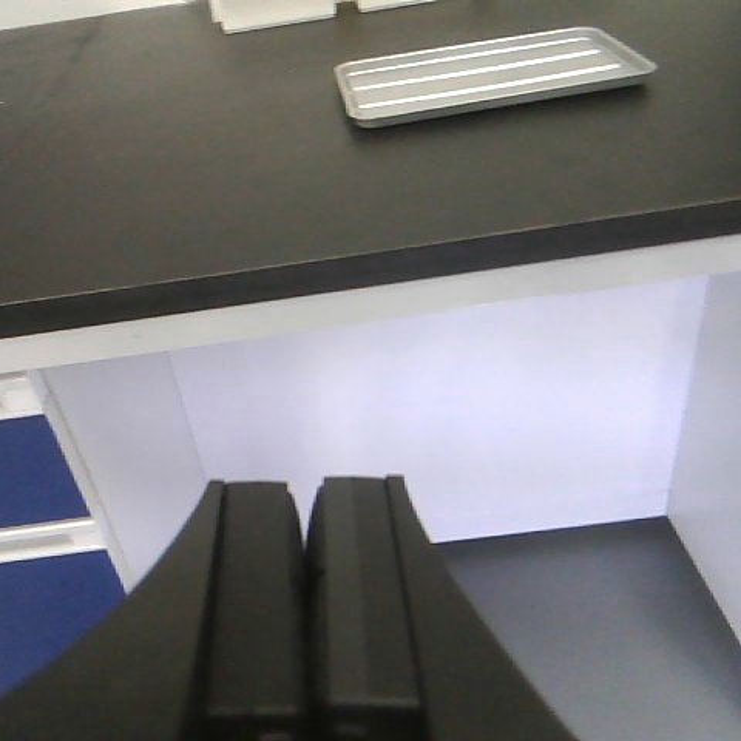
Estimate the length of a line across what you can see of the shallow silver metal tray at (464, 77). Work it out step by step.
Actual size ≈ 23.6 cm
Opposite edges: (343, 97), (631, 50)
Size in pixels = √((631 - 343)² + (97 - 50)²) = 292 px
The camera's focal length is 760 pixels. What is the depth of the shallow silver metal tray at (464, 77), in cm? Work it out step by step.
Depth = focal length × actual size / size in pixels = 760 × 23.6 / 292 = 61.4 cm
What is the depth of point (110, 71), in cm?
83.1
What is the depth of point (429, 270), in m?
0.458
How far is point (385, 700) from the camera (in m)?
0.072
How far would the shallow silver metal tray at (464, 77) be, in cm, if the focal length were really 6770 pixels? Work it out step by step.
Depth = focal length × actual size / size in pixels = 6770 × 23.6 / 292 = 547.2 cm
